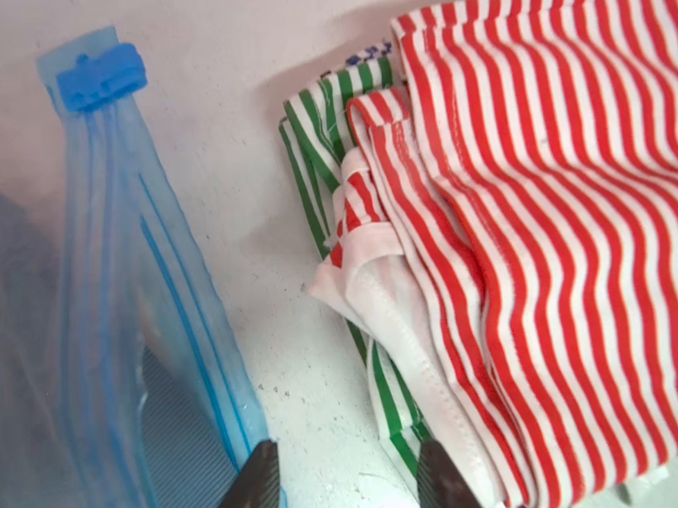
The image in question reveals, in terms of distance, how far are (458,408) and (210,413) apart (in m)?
0.10

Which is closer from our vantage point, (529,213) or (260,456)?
(260,456)

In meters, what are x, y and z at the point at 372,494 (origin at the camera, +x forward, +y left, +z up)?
(0.171, -0.014, -0.095)

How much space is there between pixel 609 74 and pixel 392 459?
16.6cm

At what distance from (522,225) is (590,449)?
74 mm

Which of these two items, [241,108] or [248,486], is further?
[241,108]

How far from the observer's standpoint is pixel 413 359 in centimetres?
14.5

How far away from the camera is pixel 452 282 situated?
5.35 inches

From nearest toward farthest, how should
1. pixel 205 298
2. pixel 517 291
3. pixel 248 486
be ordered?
pixel 248 486
pixel 517 291
pixel 205 298

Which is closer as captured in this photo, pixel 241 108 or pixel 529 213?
pixel 529 213

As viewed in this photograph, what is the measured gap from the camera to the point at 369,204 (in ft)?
0.46

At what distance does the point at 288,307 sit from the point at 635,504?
18.0 centimetres

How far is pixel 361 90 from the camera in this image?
15.9cm

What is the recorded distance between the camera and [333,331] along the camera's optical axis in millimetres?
177

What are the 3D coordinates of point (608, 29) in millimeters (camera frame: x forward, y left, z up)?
(157, -109, 85)

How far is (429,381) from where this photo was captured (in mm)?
145

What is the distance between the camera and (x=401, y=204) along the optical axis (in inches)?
5.54

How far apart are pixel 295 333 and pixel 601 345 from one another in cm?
11.6

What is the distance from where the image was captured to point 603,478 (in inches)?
5.28

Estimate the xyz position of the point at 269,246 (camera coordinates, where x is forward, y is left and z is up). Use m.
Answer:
(0.177, 0.031, 0.003)

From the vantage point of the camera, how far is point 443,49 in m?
0.15

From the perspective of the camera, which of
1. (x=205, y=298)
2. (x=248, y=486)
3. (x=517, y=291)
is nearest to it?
(x=248, y=486)
